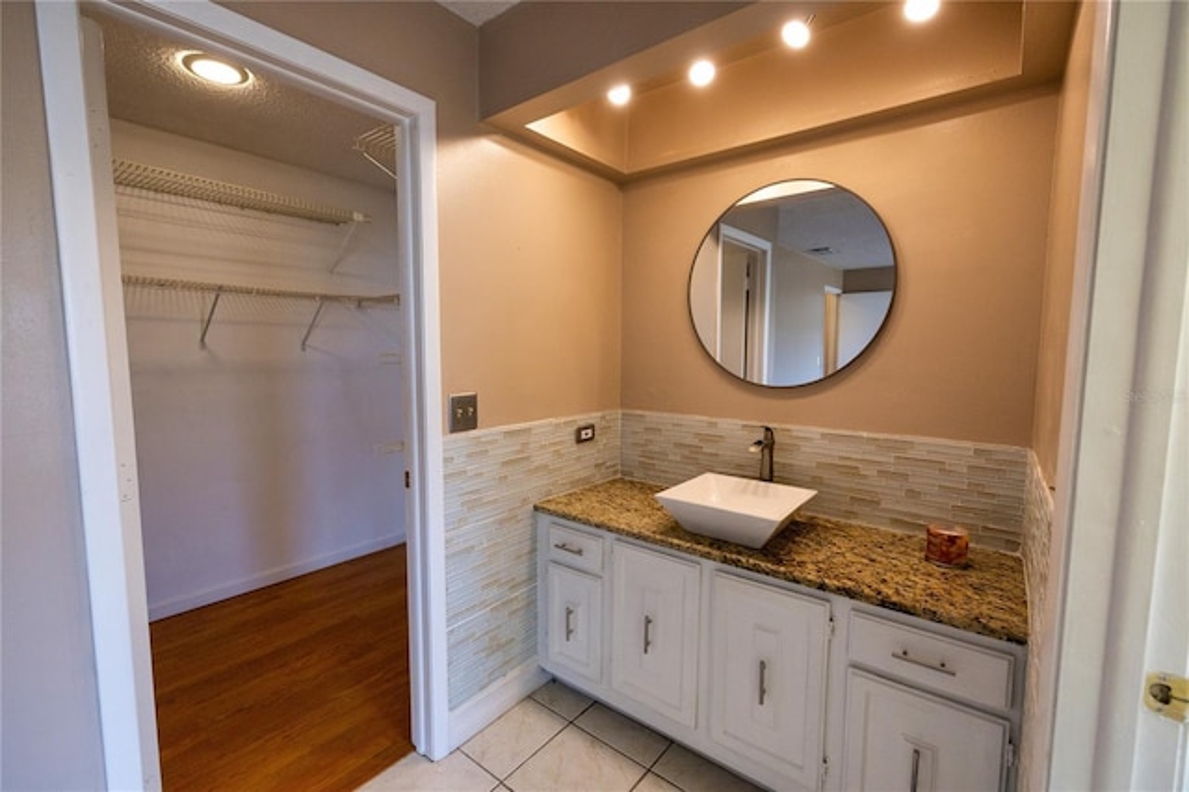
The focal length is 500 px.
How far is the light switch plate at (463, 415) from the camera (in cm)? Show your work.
Opposite edges: (463, 393), (463, 432)
True size ~ 13.4 cm
Size in the image = 432 - 393 = 39 px
Depth = focal length * true size / size in the image = 500 * 13.4 / 39 = 171.8 cm
